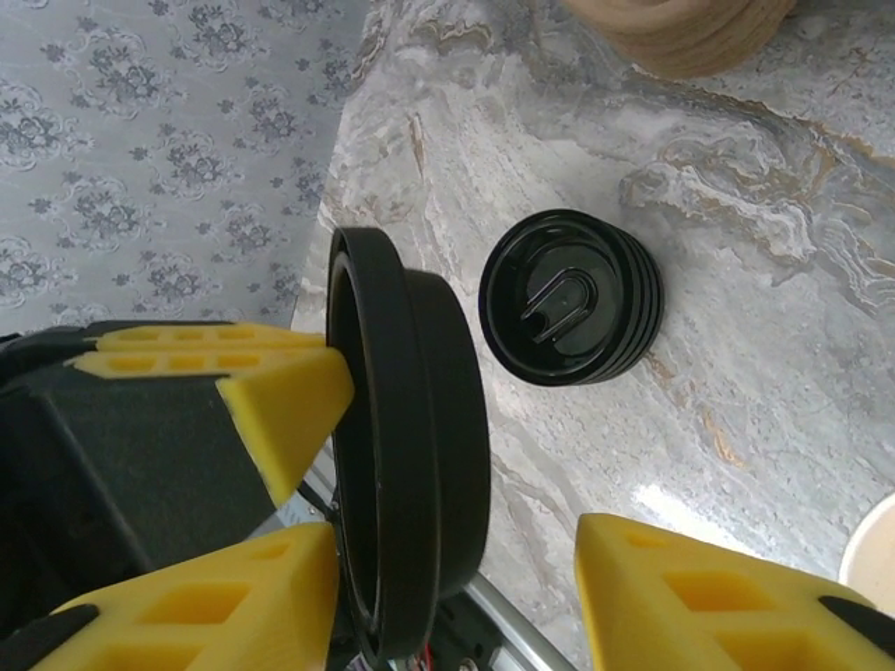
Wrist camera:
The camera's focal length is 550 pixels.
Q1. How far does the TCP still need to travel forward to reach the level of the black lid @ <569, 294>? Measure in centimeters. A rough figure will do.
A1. 20

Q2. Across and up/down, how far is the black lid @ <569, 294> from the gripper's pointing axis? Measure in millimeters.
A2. right: 63 / down: 31

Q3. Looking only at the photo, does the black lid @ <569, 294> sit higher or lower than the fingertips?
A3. higher

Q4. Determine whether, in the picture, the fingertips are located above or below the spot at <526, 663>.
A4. above

